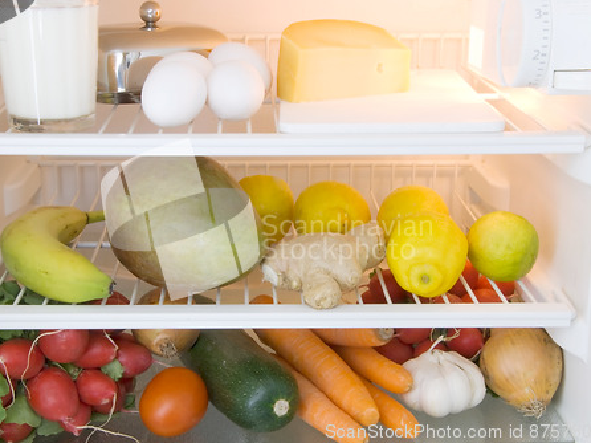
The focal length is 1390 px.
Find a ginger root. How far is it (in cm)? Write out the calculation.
Position in the image: (323, 263)
Edge pixels: (264, 279), (384, 247)
Size in pixels = √((384 − 264)² + (279 − 247)²) = 124 px
Real size ≈ 9.1 cm
Distance from the camera = focal length × real size ÷ size in pixels = 1390 × 9.1 ÷ 124 = 102.0 cm
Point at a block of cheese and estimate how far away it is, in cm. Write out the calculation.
Position in the image: (339, 61)
Edge pixels: (278, 61), (410, 60)
Size in pixels = √((410 − 278)² + (61 − 60)²) = 132 px
Real size ≈ 9.8 cm
Distance from the camera = focal length × real size ÷ size in pixels = 1390 × 9.8 ÷ 132 = 103.2 cm
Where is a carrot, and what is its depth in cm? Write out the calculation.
Position in the image: (323, 370)
Edge pixels: (256, 329), (378, 418)
Size in pixels = √((378 − 256)² + (418 − 329)²) = 151 px
Real size ≈ 11.5 cm
Distance from the camera = focal length × real size ÷ size in pixels = 1390 × 11.5 ÷ 151 = 105.9 cm
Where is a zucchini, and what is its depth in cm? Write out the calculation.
Position in the image: (244, 379)
Edge pixels: (199, 337), (289, 421)
Size in pixels = √((289 − 199)² + (421 − 337)²) = 123 px
Real size ≈ 9.1 cm
Distance from the camera = focal length × real size ÷ size in pixels = 1390 × 9.1 ÷ 123 = 102.8 cm
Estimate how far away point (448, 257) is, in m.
0.99
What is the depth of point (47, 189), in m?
1.24
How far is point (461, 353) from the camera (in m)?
1.08
